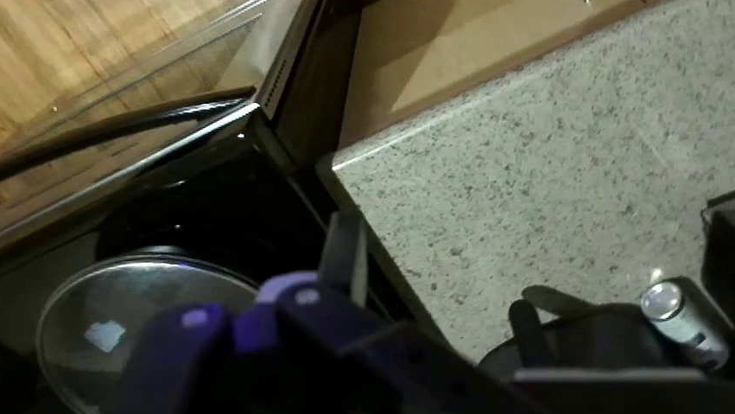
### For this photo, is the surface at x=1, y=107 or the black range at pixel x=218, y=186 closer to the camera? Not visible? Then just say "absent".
the black range at pixel x=218, y=186

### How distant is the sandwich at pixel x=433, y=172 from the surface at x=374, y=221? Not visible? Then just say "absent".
absent

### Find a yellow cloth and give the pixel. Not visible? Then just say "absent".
absent

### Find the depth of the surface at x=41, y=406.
82.9 cm

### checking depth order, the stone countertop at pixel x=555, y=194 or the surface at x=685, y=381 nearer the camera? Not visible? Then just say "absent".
the surface at x=685, y=381

